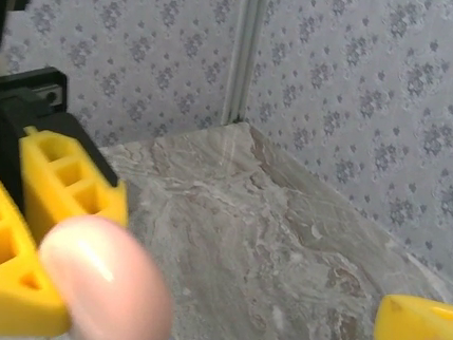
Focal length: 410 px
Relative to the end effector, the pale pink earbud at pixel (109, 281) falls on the left.
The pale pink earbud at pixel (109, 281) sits 4.4 inches from the camera.
